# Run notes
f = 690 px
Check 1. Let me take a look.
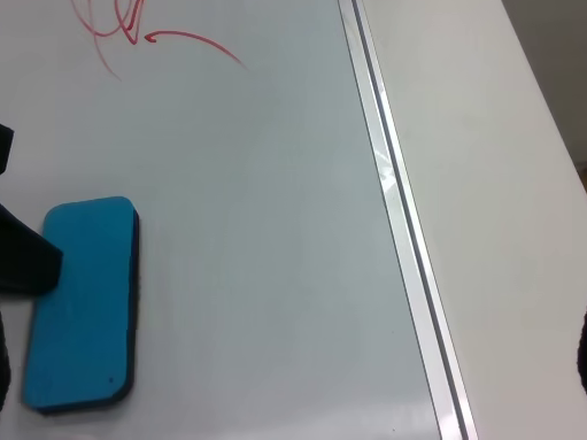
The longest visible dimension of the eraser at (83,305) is 4.9 inches.
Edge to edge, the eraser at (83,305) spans 2.2 inches.
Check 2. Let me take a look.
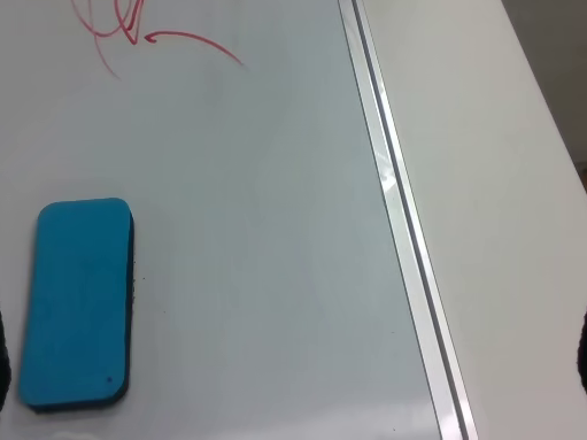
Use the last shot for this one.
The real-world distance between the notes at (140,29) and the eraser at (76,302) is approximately 9.0 inches.
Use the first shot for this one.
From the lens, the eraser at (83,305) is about 15.2 inches away.
